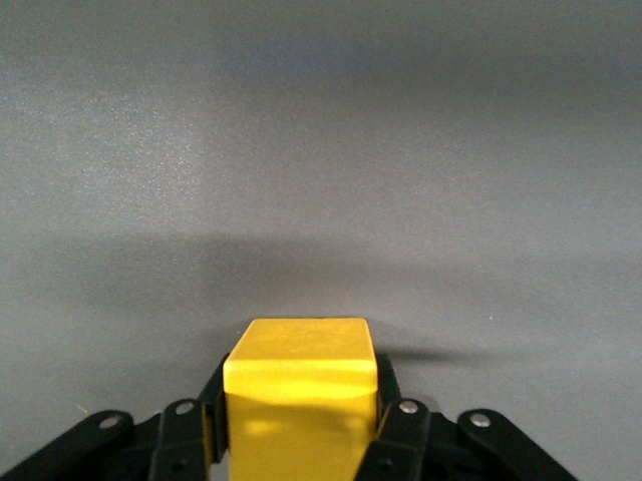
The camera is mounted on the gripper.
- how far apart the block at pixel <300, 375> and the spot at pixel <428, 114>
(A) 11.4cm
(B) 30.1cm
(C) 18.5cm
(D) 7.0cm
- A
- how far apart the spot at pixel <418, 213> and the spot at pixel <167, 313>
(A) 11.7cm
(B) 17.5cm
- A
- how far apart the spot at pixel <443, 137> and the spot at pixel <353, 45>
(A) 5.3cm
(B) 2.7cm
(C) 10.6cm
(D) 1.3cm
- A
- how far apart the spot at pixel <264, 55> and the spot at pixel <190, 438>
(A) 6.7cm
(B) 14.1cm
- B
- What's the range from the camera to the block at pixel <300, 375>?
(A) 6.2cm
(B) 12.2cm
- B
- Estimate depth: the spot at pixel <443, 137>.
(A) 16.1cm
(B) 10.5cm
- A
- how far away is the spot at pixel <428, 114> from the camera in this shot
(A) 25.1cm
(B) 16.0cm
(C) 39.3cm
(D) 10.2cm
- B
